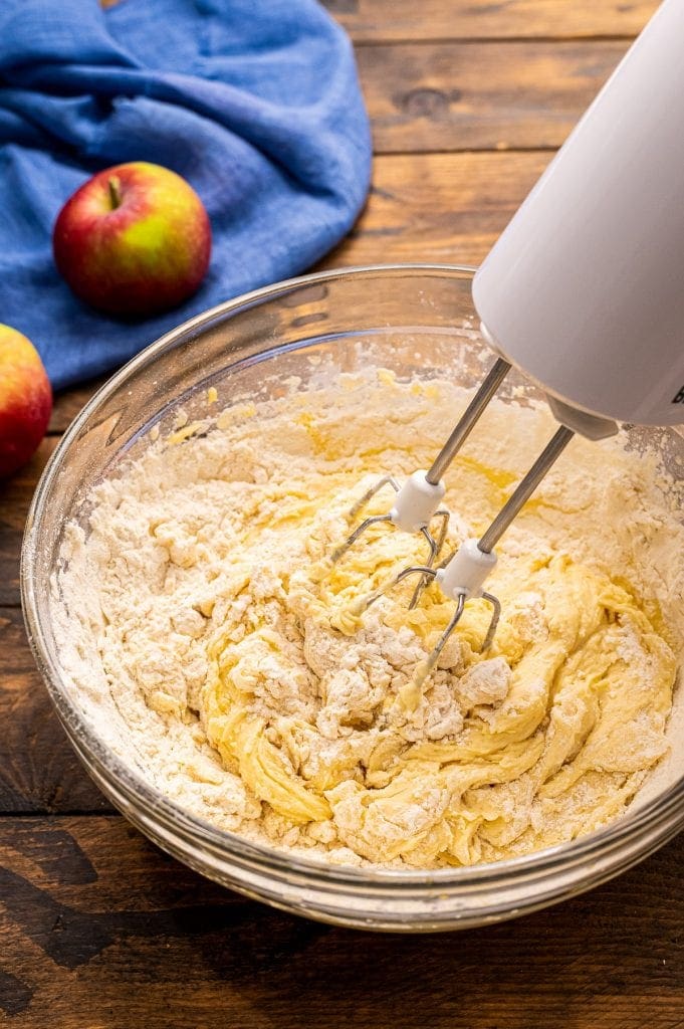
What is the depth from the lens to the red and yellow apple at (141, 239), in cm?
102.5
